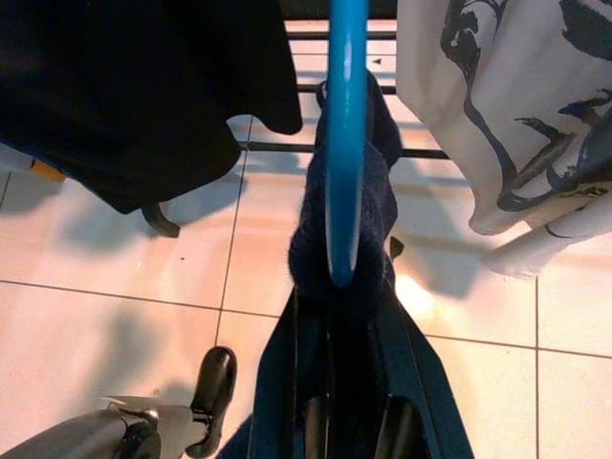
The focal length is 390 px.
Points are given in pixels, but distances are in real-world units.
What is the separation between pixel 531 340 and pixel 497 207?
0.358 m

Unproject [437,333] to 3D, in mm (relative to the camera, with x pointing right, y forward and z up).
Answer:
(235, 680, -196)

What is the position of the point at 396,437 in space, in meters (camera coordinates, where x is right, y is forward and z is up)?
(0.016, 0.066, -0.037)

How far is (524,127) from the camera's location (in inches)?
13.63

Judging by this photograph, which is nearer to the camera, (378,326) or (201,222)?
(378,326)

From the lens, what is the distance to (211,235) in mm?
779

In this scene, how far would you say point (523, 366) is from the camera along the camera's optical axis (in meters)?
0.653

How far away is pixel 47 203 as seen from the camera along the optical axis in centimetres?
85.7

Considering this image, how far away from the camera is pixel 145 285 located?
77.0 centimetres

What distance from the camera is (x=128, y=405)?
445 mm

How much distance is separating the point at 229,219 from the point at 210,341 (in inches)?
9.48

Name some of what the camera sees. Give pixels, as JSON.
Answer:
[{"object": "blue hanger", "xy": [345, 143]}]

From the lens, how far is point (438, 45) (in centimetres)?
40.9

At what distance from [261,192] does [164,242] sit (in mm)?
224

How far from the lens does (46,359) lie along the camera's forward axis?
755mm

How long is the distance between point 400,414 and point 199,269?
736 mm

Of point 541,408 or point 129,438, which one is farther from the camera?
point 541,408

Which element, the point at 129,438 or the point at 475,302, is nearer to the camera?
the point at 129,438
